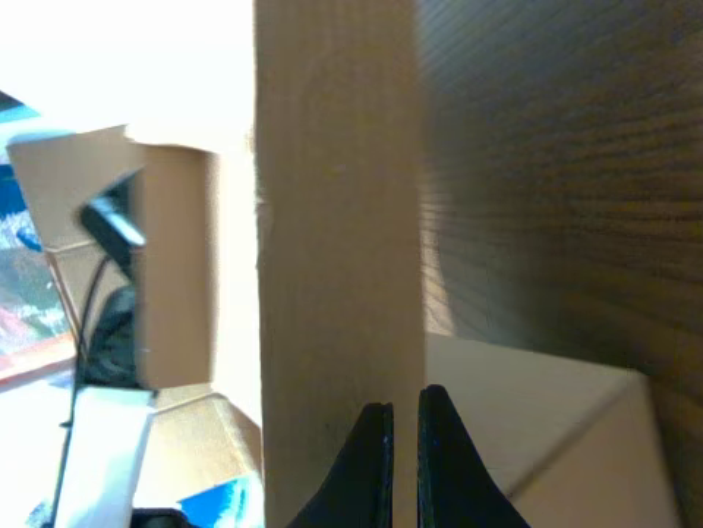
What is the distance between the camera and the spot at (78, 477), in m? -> 0.401 m.
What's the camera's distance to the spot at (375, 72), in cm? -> About 9.7 cm from the camera.
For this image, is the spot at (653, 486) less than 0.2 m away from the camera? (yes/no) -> yes
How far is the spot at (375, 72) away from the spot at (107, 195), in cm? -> I get 30.1 cm.
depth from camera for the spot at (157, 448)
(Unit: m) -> 1.087 m, roughly.
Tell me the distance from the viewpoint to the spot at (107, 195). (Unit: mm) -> Roughly 343 mm from the viewpoint.
